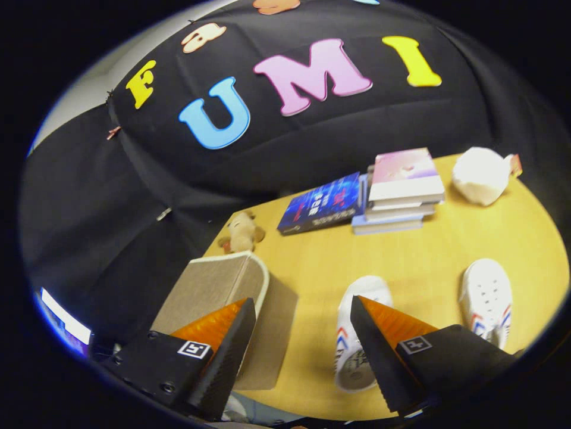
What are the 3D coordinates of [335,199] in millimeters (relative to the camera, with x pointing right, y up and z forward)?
(134, 46, 510)

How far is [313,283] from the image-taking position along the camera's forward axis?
15.57 inches

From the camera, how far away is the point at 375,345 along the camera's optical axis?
0.241ft

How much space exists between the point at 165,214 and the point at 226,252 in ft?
2.322

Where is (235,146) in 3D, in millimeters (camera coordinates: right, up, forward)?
(-226, 341, 797)

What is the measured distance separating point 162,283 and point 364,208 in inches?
42.97

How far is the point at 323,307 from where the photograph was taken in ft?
1.081

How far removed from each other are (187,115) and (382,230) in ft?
3.145

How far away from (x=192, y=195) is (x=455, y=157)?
132.0cm

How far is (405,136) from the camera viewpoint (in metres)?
0.591

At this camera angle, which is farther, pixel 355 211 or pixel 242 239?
pixel 242 239

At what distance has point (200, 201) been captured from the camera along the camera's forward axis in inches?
42.32

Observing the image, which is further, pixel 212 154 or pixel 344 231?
pixel 212 154

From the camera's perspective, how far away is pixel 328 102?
592 mm

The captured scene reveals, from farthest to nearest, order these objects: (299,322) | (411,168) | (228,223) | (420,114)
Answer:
(228,223), (420,114), (411,168), (299,322)

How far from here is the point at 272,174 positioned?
84.6 cm

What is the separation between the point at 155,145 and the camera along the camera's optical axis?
85.9 centimetres

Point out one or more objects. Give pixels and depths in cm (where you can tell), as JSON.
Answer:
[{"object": "small tan plush", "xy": [242, 233], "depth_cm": 64.4}, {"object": "beige fabric storage box", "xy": [224, 298], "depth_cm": 24.5}, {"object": "blue book", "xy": [322, 206], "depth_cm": 52.2}, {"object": "white plush toy", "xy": [480, 175]}, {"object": "wooden table", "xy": [442, 251], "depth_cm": 28.7}]
